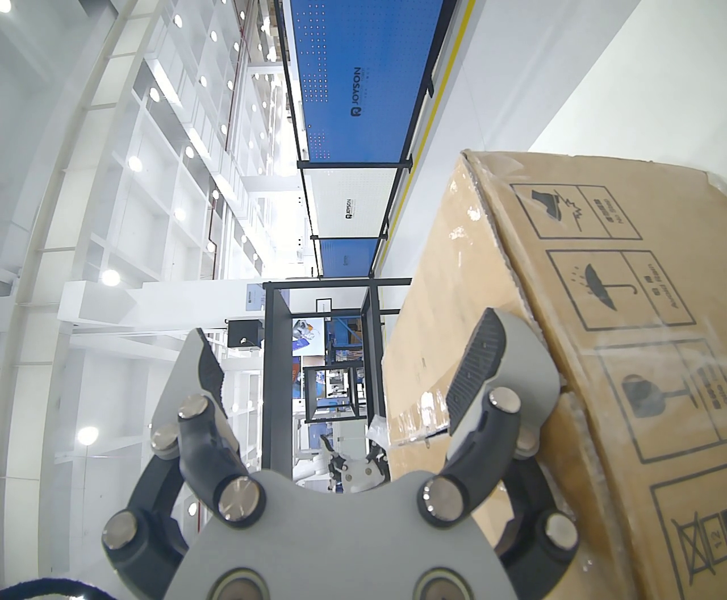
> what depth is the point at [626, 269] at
approx. 0.090 meters
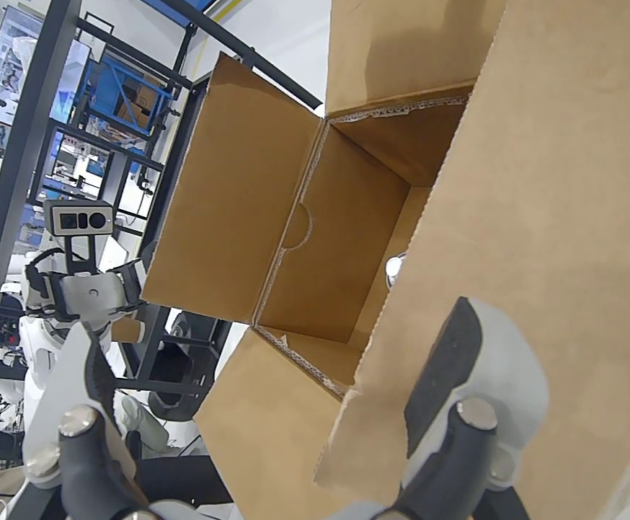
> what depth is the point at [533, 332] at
approx. 0.135 meters
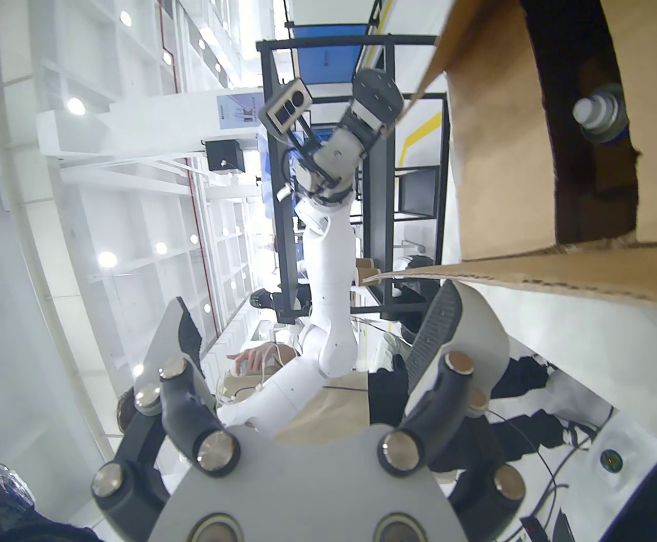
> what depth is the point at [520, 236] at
approx. 0.192 meters
